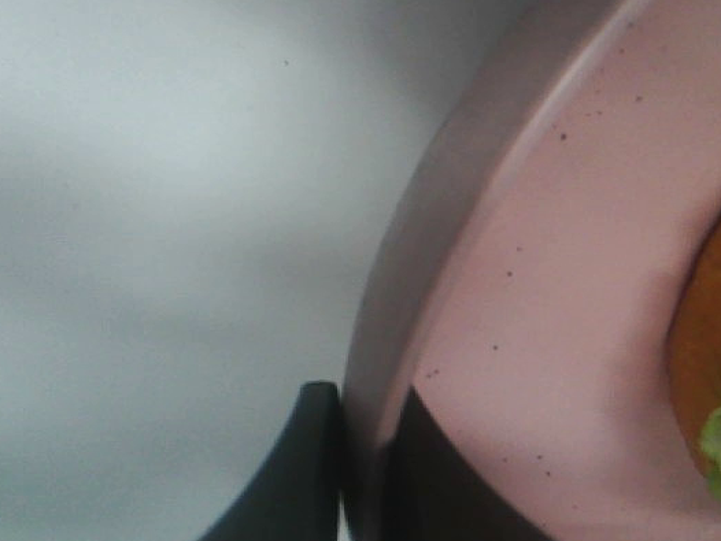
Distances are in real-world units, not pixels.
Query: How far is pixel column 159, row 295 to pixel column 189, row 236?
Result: 0.8 inches.
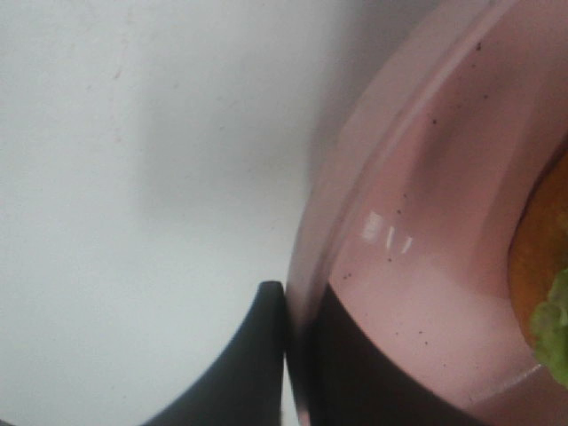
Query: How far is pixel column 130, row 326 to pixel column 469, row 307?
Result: 5.5 inches.
